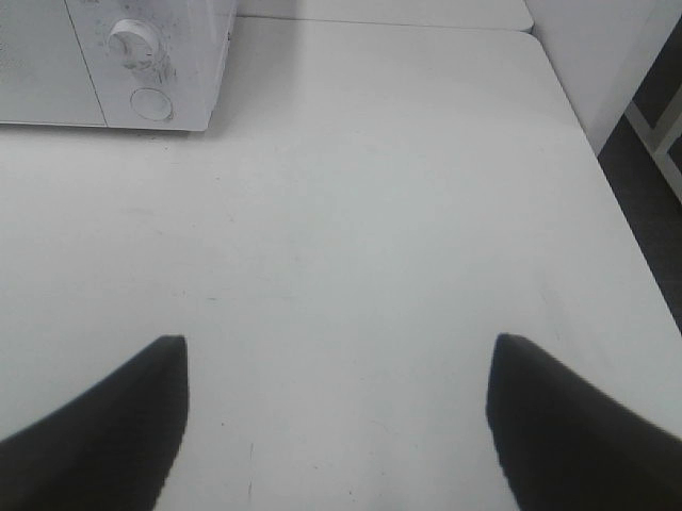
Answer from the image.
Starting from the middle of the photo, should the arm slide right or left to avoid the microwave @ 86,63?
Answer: Right.
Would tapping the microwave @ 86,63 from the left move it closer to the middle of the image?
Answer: Yes.
